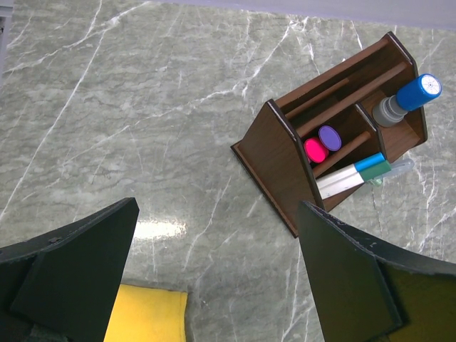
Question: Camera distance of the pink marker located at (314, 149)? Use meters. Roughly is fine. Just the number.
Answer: 0.28

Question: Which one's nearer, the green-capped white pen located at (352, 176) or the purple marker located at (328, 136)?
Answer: purple marker

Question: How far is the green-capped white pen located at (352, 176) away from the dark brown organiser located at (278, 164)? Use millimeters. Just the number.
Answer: 87

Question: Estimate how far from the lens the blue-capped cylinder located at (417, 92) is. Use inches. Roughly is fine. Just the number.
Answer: 11

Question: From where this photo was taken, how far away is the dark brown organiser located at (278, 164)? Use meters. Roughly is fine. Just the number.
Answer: 0.30

